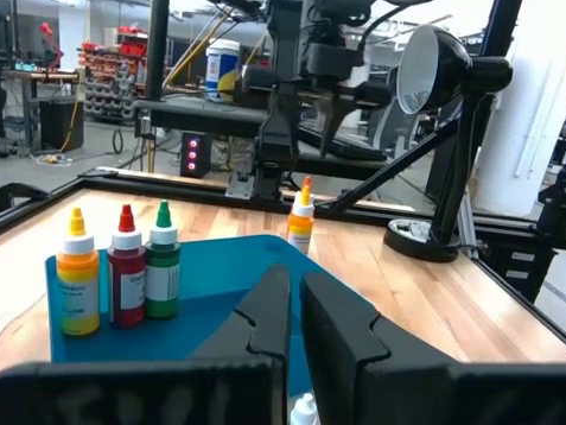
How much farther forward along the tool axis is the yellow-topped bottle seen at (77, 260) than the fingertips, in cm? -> Looks like 21.0 centimetres.
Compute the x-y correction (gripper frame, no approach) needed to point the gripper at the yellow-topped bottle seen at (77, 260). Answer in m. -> It's 0.178 metres to the left and 0.099 metres down.
